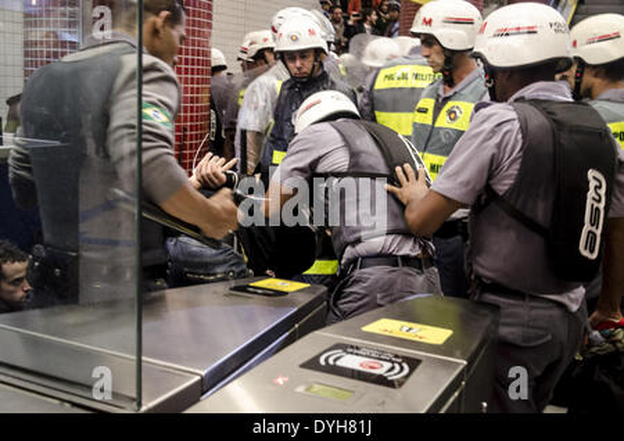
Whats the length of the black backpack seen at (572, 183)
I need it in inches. I'd say 17.0in.
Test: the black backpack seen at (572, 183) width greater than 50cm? No.
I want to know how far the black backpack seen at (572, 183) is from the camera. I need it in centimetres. Estimated at 229.8cm.
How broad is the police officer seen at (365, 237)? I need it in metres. It measures about 0.429m.
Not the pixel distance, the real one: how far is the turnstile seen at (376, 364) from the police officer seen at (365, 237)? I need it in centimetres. That's roughly 93.5cm.
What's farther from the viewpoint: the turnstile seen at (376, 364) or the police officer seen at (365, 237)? Farther: the police officer
